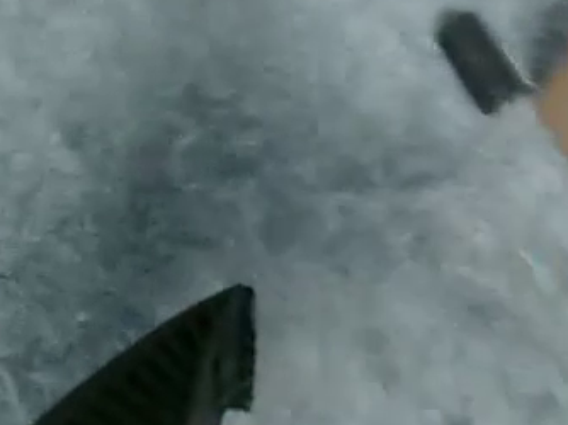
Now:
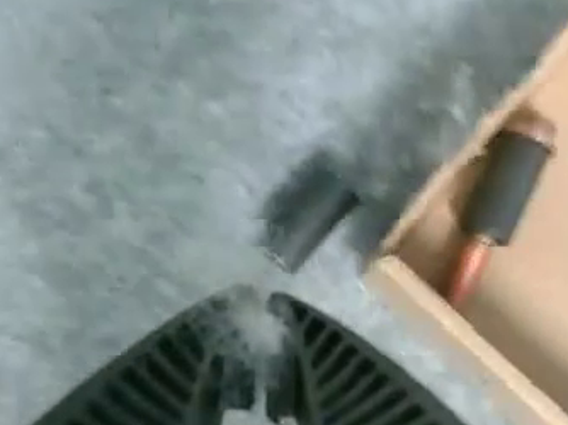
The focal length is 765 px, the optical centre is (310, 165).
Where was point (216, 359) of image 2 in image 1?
on the gripper
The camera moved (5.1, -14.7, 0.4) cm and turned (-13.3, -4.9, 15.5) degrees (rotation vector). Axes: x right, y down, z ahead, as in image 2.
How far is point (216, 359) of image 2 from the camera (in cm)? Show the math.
Same point in image 1: it moves with the camera, so can't triangulate
Depth by eye ≈ 10.7 cm
